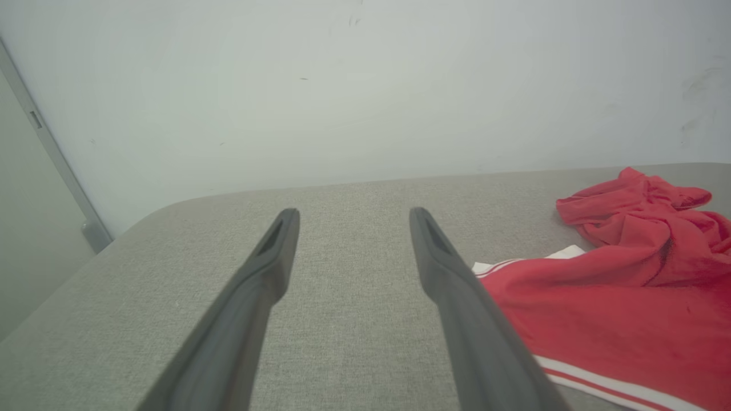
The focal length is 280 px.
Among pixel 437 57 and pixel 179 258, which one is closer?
pixel 179 258

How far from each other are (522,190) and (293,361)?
377mm

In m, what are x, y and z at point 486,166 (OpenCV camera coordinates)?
(0.291, -0.069, 0.660)

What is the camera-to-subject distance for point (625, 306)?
0.642ft

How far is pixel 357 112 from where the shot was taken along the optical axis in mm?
603

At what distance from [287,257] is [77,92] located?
2.688 feet

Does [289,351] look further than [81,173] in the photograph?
No

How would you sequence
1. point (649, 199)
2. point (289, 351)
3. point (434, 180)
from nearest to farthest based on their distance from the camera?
1. point (289, 351)
2. point (649, 199)
3. point (434, 180)

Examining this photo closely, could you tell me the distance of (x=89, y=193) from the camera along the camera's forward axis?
70.7 cm

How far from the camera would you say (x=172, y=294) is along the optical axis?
287 millimetres

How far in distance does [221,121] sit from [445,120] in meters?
0.49

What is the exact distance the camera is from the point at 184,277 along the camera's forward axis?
0.31m

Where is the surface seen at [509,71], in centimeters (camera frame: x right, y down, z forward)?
(29.7, -25.4, 56.1)

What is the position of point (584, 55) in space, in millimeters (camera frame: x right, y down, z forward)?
(447, -285, 543)

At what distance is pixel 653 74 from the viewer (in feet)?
1.82

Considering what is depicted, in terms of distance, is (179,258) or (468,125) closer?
(179,258)

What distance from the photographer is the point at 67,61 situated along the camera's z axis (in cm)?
55.2

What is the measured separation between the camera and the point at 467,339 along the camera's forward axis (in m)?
0.06

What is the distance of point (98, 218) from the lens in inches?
29.23

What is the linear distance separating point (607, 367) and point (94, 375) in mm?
396

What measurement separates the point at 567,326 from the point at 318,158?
1.807ft

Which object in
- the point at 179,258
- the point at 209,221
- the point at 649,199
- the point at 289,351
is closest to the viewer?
the point at 289,351

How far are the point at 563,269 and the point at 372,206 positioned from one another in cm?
24.5
